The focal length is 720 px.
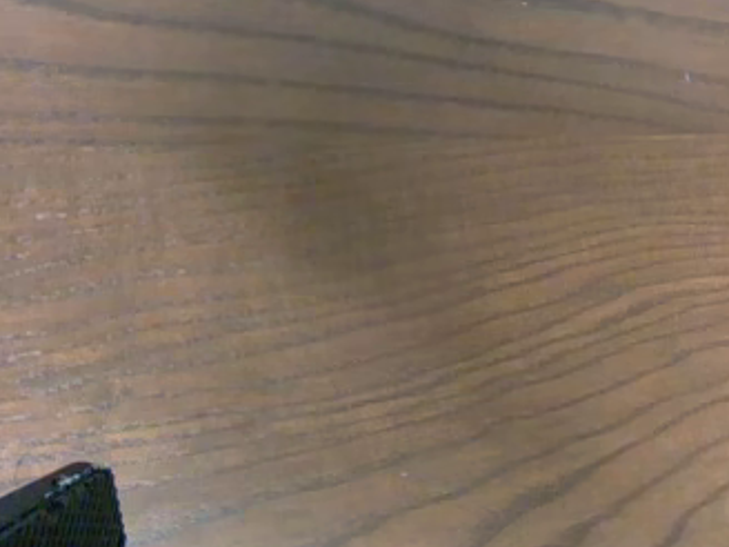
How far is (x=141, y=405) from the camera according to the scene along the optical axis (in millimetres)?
259

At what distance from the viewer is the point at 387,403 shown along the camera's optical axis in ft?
0.899

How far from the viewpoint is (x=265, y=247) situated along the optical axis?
0.905ft

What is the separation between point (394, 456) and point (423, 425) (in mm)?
16

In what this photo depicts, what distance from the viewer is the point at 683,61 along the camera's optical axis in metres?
0.325

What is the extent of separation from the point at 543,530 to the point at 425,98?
0.590 ft

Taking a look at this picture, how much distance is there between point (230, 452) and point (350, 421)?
0.043 metres

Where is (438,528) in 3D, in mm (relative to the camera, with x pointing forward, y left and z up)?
(270, -29, -96)

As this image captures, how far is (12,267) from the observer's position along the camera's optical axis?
0.852 ft

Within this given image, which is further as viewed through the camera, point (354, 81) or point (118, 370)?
point (354, 81)

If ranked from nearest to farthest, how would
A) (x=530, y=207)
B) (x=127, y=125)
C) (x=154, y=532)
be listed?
(x=154, y=532) < (x=127, y=125) < (x=530, y=207)

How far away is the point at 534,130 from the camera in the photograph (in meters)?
0.304

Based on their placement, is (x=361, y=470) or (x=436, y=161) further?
(x=436, y=161)

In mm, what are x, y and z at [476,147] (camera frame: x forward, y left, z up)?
(298, -48, 52)

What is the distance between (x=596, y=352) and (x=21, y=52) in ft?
0.810

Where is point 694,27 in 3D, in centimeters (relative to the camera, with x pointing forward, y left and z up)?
(33.0, -15.9, 11.9)

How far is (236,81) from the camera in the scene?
0.932 feet

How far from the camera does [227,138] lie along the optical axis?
0.280 metres

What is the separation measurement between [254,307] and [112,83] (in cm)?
9.7

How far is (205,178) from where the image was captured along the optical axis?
0.905 ft

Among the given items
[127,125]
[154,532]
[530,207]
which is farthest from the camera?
[530,207]

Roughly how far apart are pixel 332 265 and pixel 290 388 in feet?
0.158

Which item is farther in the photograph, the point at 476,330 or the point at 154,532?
the point at 476,330
